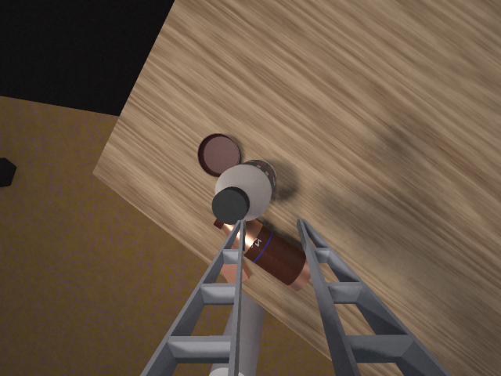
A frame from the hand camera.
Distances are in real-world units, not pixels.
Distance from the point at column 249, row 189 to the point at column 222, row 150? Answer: 15 cm.
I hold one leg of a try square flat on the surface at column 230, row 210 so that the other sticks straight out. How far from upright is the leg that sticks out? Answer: 0 deg.
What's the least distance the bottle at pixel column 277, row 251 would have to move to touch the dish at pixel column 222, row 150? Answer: 5 cm.
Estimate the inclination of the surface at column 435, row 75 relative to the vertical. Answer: 90 deg.
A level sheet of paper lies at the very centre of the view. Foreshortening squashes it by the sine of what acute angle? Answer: 74 deg.
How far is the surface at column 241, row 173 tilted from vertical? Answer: 28 deg.
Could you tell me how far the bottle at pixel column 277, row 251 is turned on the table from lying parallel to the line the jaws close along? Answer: 33 deg.
